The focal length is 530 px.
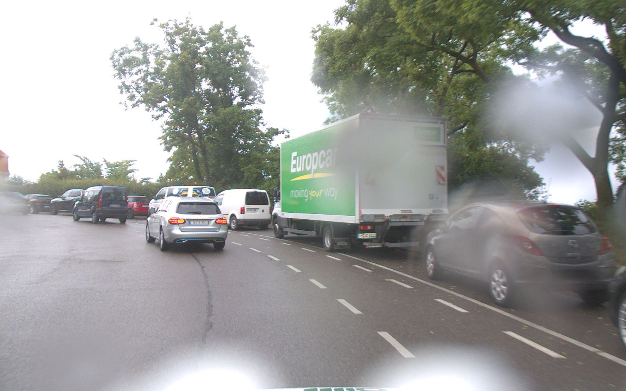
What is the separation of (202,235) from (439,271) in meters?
6.52

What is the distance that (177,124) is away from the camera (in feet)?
112

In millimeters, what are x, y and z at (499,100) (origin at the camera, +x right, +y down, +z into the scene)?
(4886, -2362, 14163)

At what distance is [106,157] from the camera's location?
48.3 m

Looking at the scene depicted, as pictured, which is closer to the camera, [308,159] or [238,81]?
[308,159]

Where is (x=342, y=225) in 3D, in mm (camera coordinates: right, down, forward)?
(675, 867, 14569)

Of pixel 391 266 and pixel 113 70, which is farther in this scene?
pixel 113 70

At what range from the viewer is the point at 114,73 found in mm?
35547

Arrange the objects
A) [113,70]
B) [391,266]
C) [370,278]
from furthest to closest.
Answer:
[113,70] → [391,266] → [370,278]

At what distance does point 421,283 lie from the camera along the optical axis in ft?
31.3

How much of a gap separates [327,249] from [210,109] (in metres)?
20.8

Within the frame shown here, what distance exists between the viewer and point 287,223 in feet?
61.1

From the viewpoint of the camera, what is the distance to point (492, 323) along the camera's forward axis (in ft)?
21.9

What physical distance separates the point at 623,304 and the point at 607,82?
12.3 m

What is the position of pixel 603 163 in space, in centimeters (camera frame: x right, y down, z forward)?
(824, -80, 1517)

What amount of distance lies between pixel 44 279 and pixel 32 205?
88.8ft

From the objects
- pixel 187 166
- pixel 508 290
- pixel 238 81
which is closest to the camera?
pixel 508 290

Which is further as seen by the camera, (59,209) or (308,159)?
(59,209)

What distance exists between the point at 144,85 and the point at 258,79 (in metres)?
8.49

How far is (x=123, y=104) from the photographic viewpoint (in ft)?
123

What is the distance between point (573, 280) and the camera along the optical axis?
7227mm

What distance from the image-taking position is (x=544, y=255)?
727cm

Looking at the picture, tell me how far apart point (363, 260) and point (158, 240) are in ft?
24.2
